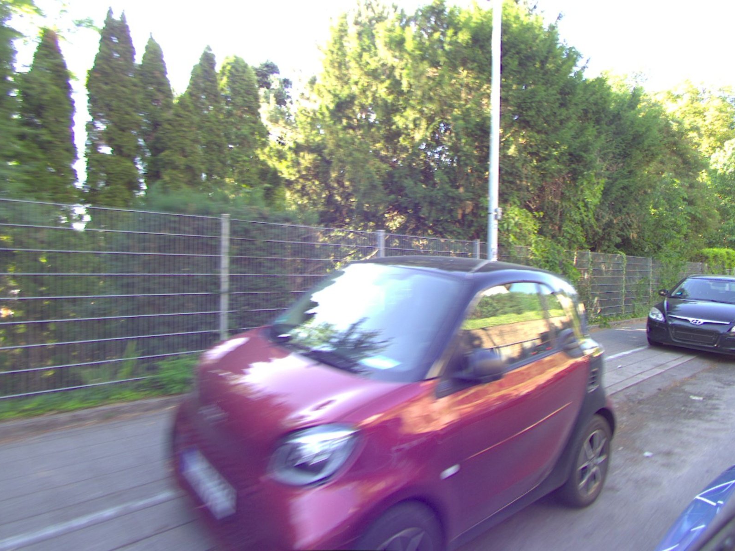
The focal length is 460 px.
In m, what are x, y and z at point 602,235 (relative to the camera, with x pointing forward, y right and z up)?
(13.17, 6.57, 1.10)

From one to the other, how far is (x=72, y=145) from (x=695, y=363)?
11.1 m

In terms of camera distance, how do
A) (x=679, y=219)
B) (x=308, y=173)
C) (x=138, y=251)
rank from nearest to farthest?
1. (x=138, y=251)
2. (x=308, y=173)
3. (x=679, y=219)

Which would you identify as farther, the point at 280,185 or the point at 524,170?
the point at 280,185

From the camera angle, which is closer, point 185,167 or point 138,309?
point 138,309

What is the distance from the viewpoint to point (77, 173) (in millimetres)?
7967

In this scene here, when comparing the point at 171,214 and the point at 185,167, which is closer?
the point at 171,214

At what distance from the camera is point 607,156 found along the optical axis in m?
12.1

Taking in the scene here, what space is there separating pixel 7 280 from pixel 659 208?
18.7 metres

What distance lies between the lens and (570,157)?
1019 centimetres

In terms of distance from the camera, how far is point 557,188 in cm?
1110

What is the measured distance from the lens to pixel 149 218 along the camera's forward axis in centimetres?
501

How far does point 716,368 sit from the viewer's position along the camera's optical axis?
25.0 feet

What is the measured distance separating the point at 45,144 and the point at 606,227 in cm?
1327

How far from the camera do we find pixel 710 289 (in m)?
11.1

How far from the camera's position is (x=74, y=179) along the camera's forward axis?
25.8 feet

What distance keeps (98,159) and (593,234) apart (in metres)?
12.4

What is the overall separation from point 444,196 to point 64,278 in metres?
6.57

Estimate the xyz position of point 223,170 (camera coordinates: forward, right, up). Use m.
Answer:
(9.90, -3.19, 2.23)

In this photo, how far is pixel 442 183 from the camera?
8.76 m

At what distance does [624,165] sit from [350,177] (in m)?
8.01

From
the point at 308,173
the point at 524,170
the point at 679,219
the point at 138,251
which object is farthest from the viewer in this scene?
the point at 679,219

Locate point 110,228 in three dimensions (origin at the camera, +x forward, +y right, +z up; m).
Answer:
(4.19, -2.44, 0.42)
